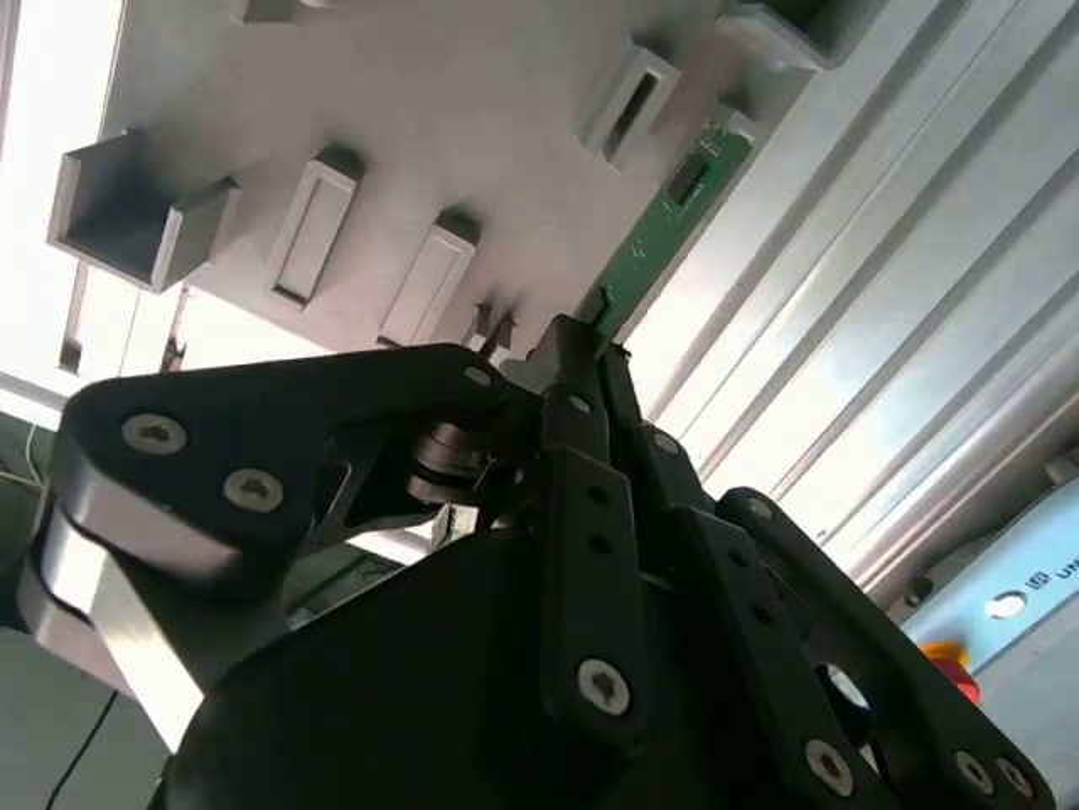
est. length of the ram:
5.4 centimetres
the ram camera depth:
15.8 centimetres
